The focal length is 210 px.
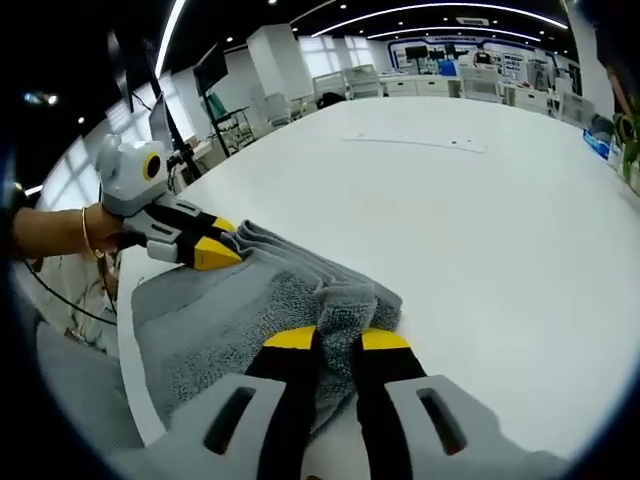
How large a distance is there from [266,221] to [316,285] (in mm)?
158

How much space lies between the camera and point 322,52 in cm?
408.0

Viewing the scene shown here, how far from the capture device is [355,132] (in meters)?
0.455

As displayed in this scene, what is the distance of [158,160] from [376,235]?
0.761 feet

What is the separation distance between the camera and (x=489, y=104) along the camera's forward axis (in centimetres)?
51.8

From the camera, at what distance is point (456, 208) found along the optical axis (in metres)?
0.189

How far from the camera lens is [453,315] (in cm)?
11.8

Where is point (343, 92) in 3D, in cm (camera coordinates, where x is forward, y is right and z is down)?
(239.2, 16.9, -188.8)

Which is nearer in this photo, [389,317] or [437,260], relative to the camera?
[389,317]

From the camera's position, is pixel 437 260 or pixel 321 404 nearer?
pixel 321 404

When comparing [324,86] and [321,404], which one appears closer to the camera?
[321,404]

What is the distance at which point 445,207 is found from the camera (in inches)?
7.68

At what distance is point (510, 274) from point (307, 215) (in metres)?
0.217

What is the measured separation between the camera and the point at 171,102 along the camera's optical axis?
2817 millimetres

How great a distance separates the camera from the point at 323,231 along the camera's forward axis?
21.8 cm

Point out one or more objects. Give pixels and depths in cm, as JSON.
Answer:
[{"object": "towel", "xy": [220, 320], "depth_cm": 13.0}]

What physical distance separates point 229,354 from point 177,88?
5204 millimetres

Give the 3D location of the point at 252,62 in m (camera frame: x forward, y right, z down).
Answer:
(3.503, -1.831, -3.999)
